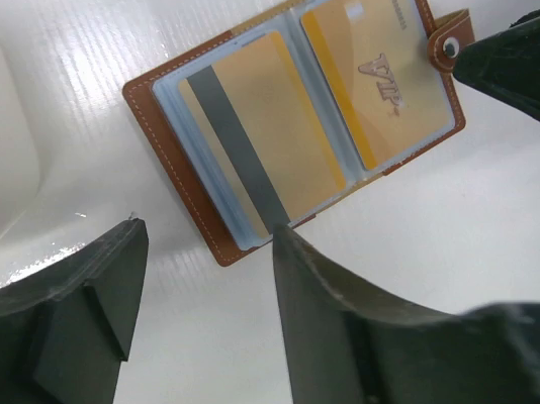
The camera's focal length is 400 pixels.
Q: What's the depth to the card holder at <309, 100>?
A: 19.0 cm
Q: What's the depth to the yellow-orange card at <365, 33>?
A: 19.1 cm
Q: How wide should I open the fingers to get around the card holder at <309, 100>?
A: 9.8 cm
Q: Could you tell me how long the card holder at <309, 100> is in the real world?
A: 16.9 cm
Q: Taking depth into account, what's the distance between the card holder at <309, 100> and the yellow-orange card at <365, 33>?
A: 4.3 cm
